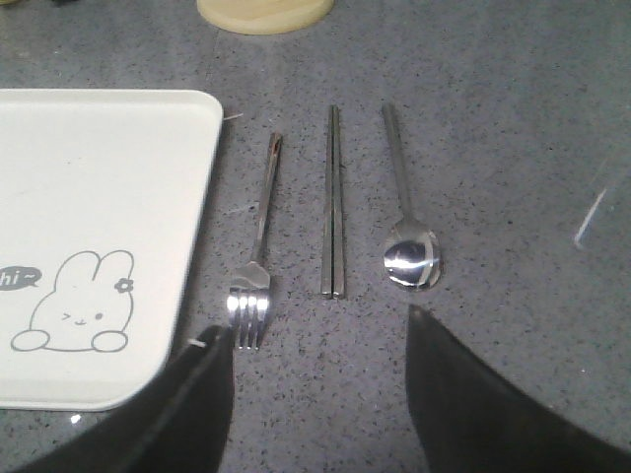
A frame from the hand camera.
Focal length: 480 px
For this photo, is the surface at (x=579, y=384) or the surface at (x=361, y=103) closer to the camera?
surface at (x=579, y=384)
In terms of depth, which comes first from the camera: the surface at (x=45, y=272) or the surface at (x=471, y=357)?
surface at (x=471, y=357)
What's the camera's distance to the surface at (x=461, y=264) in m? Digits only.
0.312
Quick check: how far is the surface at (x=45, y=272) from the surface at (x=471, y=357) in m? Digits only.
0.298
